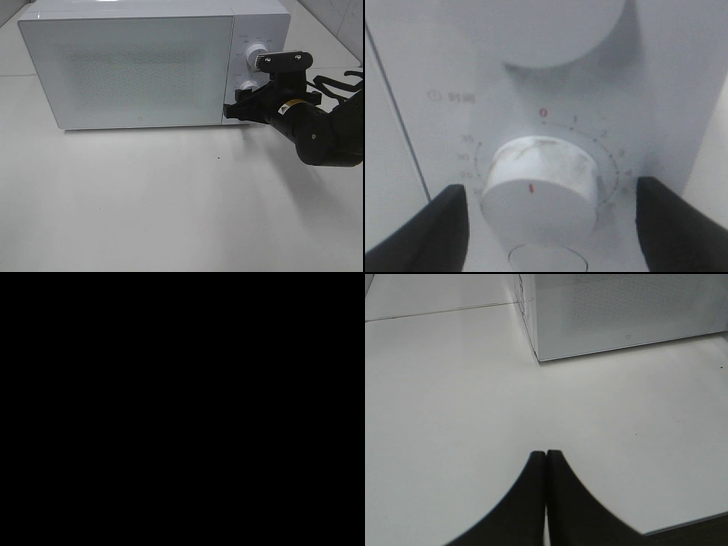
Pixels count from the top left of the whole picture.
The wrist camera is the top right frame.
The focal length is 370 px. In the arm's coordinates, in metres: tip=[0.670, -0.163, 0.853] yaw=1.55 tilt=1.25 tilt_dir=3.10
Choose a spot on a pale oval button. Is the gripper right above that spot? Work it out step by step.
Pale oval button: pixel (548, 263)
Spot straight below the gripper: (549, 205)
Gap right in the image: about 0.006 m
Gap up in the image: about 0.009 m, after correcting for the viewing angle (in raw pixels, the point is below the landing spot)
Image right, in the arm's axes = (cos(yaw), sin(yaw)) = (cos(1.55), sin(1.55)) = (0.021, 1.000)
Image up, in the arm's axes = (-sin(yaw), cos(yaw)) = (-1.000, 0.021)
Move = gap right * image right + gap up * image up = 0.006 * (0.021, 1.000) + 0.009 * (-1.000, 0.021) = (-0.009, 0.006) m
Target = tip + move = (0.670, -0.163) + (-0.009, 0.006) = (0.661, -0.157) m
Distance to move = sqrt((-0.009)^2 + 0.006^2) = 0.011 m
Lined up (within 0.02 m)? 0.011 < 0.02, so yes
